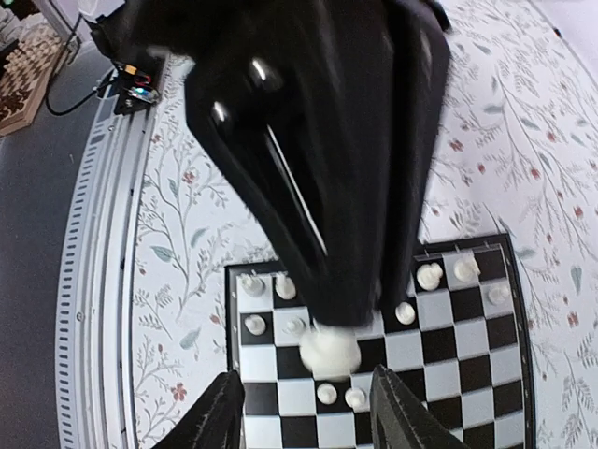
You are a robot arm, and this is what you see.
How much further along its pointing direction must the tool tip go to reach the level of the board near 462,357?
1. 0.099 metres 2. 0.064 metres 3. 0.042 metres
1
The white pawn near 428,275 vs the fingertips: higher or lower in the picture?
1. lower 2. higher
2
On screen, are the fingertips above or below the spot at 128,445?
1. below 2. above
2
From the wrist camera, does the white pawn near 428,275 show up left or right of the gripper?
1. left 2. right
2
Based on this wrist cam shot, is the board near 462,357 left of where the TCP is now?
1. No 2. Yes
1
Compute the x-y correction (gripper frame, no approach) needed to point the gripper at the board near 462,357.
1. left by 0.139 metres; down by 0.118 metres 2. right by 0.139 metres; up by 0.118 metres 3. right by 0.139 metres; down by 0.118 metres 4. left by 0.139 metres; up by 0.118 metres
3
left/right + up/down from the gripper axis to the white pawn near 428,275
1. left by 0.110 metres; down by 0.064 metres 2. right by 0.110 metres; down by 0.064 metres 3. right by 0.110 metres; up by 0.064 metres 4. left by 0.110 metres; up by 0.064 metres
2
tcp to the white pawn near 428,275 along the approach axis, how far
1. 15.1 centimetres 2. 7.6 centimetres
1
